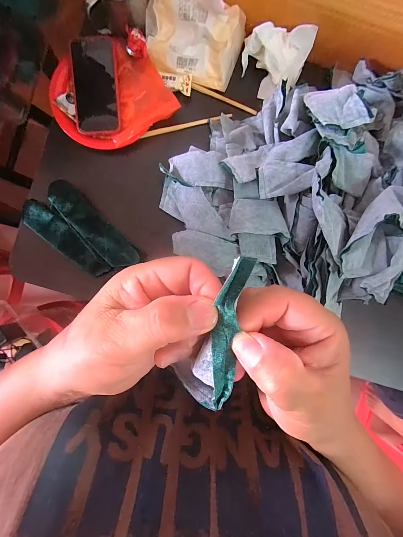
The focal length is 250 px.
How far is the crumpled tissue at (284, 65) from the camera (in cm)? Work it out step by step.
Edges: (266, 22), (266, 99)
True size ≈ 12.3 cm
Size in the image = 99 - 22 = 77 px
Depth = focal length * true size / size in the image = 250 * 12.3 / 77 = 39.9 cm
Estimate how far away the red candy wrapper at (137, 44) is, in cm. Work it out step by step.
Edges: (136, 28), (136, 57)
True size ≈ 4.4 cm
Size in the image = 57 - 28 = 29 px
Depth = focal length * true size / size in the image = 250 * 4.4 / 29 = 37.9 cm
